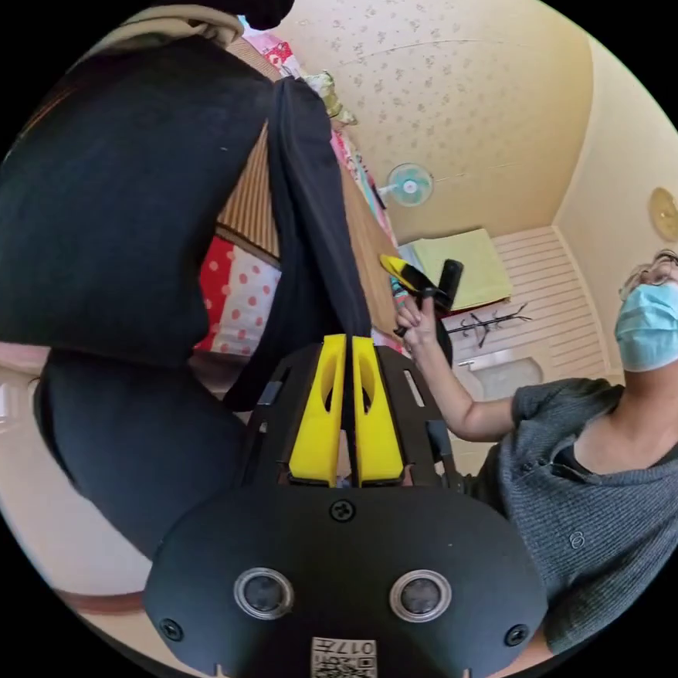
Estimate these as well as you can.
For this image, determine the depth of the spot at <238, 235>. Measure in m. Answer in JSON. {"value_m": 0.179}
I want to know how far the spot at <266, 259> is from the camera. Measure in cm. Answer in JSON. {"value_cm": 20.8}
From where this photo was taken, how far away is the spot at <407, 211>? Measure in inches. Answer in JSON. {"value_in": 77.2}
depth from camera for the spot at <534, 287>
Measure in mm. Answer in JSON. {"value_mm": 2014}
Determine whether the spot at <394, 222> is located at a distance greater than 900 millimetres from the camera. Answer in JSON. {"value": true}
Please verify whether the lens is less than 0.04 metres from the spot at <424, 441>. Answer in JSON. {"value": false}
